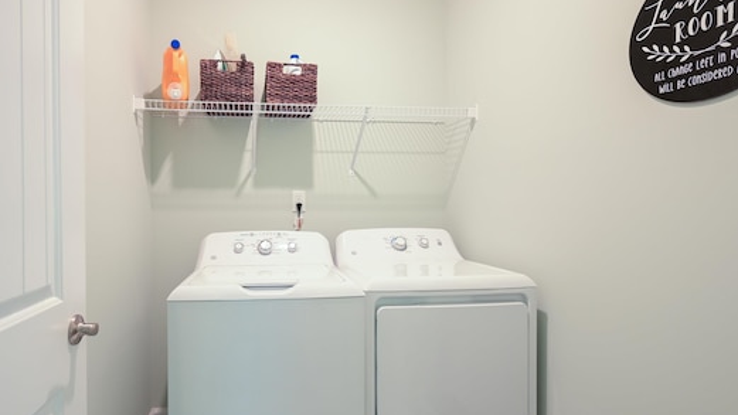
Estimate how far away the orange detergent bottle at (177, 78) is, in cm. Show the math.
Opposite edges: (176, 39), (176, 107)
Physical size ≈ 30.9 cm
Size in pixels = 107 - 39 = 68 px
Focal length ≈ 500 px
Distance = focal length × physical size / size in pixels = 500 × 30.9 / 68 = 227.2 cm
